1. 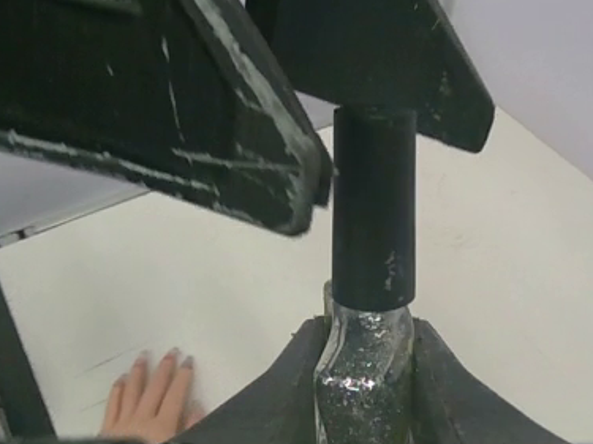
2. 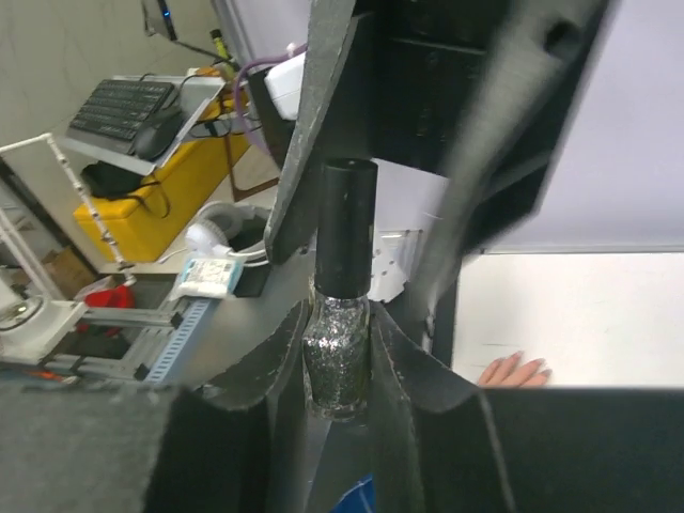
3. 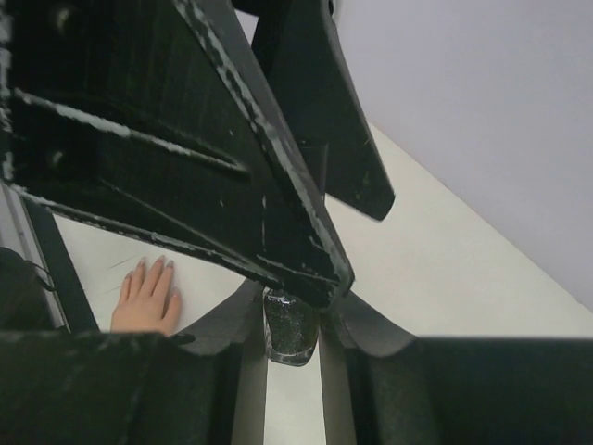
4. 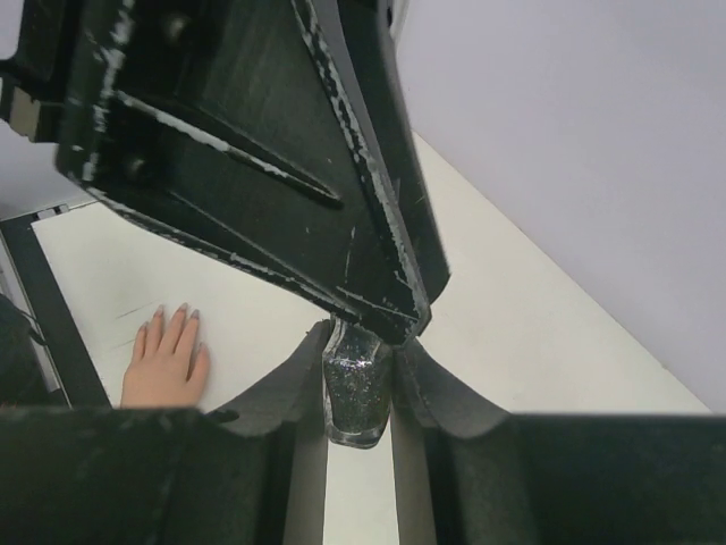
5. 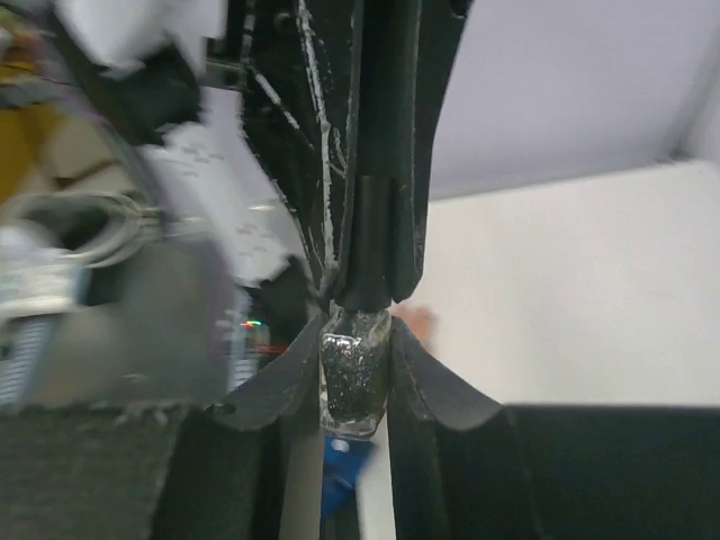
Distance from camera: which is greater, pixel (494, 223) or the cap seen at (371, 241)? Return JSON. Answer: {"value": "pixel (494, 223)"}
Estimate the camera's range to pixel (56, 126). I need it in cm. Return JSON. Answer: {"value_cm": 260.6}
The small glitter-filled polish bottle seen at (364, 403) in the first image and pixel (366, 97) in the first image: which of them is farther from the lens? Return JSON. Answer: {"value": "pixel (366, 97) in the first image"}
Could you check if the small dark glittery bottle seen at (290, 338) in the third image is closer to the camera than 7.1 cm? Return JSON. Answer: {"value": false}
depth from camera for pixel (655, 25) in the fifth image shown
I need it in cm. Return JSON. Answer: {"value_cm": 68.2}
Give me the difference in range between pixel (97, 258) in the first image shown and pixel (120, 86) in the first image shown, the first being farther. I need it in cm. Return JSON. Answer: {"value_cm": 63.5}
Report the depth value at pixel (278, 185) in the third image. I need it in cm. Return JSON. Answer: {"value_cm": 8.0}
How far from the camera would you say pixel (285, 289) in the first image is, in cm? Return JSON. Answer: {"value_cm": 68.7}
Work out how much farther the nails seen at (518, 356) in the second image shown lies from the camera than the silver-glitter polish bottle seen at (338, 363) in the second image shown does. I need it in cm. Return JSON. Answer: {"value_cm": 50.1}
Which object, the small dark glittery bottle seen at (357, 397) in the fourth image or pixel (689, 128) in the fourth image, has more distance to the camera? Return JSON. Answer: {"value": "pixel (689, 128) in the fourth image"}
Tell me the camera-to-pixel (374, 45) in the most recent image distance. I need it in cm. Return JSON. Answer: {"value_cm": 10.1}
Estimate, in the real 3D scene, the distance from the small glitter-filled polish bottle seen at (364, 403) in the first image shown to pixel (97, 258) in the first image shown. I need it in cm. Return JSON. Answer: {"value_cm": 66.7}
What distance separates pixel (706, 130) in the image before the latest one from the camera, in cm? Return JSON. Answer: {"value_cm": 54.4}
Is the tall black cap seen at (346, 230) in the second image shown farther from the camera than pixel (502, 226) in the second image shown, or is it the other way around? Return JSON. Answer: {"value": "pixel (502, 226) in the second image shown"}
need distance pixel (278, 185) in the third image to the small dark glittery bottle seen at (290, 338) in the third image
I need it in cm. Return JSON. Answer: {"value_cm": 5.4}
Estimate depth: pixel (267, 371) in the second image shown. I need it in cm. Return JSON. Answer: {"value_cm": 8.5}
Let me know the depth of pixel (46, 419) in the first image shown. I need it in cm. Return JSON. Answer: {"value_cm": 59.3}
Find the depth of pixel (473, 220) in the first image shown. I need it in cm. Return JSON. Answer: {"value_cm": 75.2}
